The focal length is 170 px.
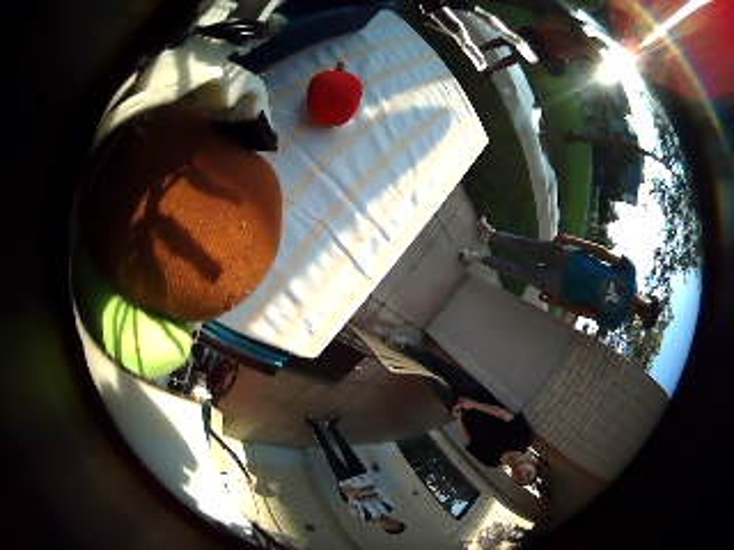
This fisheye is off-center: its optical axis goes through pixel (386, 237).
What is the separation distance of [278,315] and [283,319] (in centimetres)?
1.3

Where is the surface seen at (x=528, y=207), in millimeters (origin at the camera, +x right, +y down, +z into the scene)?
(2255, -741, 2107)

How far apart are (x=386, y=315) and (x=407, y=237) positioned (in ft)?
3.906

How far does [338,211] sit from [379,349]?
15.47 inches

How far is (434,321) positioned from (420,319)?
6.73 inches

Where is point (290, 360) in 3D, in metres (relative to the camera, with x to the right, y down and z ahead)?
(-0.391, 0.447, 0.610)

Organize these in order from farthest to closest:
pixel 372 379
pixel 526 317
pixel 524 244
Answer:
pixel 372 379, pixel 524 244, pixel 526 317

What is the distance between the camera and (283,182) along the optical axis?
0.219m

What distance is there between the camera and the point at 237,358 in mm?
309

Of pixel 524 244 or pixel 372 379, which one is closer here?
pixel 524 244

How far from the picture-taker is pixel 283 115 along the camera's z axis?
0.609ft

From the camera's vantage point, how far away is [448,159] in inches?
13.38

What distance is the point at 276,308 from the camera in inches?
10.39

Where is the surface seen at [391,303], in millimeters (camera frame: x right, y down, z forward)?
(71, 396, 1394)

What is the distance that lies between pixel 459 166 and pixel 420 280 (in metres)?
1.202

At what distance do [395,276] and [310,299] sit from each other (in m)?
1.072

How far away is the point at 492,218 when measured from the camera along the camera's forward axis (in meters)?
1.675

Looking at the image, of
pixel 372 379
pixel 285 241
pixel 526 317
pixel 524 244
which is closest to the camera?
pixel 285 241

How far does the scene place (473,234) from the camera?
164.3cm

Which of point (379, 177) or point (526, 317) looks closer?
point (379, 177)

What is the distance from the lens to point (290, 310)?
27.7cm

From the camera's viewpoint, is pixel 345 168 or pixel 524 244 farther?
pixel 524 244

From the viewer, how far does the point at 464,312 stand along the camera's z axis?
1542 millimetres
